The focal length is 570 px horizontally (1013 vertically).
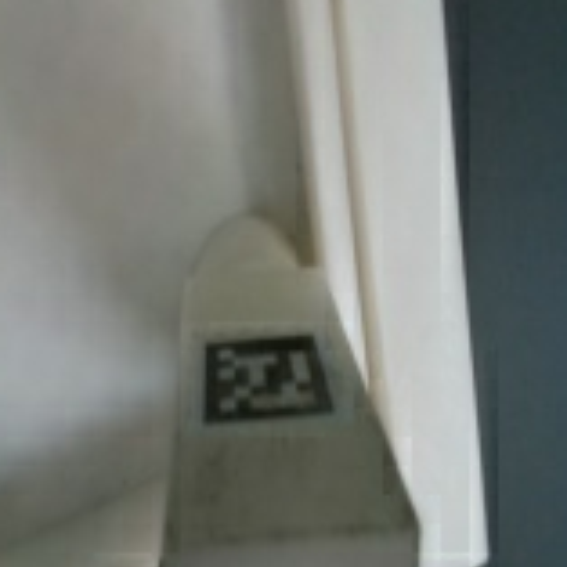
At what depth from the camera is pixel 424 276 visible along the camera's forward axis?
0.134 metres

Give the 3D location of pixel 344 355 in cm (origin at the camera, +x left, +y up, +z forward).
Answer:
(-1.0, -0.7, 9.3)

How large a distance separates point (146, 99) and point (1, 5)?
0.037 metres

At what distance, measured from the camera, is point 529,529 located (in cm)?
18.4

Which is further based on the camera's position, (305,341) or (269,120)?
(269,120)

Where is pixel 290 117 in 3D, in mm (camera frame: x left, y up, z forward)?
(-2, 25, 153)

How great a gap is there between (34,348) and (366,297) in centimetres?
9.0

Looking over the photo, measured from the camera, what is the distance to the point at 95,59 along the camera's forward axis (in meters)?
0.144

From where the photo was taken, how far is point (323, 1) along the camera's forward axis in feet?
0.402

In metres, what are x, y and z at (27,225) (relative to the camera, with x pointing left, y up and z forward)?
(0.068, 0.009, 0.147)

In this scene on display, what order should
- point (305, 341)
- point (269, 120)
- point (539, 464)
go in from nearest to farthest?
point (305, 341), point (269, 120), point (539, 464)

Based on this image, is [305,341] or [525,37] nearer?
[305,341]

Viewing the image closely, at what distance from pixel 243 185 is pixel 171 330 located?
0.099ft

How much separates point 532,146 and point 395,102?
0.058 m

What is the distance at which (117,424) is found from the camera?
0.158m

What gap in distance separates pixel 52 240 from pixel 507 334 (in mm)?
130

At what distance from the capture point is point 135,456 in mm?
160

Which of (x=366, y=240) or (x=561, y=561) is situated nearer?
(x=366, y=240)

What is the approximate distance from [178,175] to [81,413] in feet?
0.154

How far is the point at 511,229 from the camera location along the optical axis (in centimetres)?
16.7

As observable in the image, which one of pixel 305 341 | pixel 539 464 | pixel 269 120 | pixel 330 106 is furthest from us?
pixel 539 464

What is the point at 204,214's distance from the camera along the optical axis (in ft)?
0.503

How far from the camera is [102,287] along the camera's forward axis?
152 millimetres
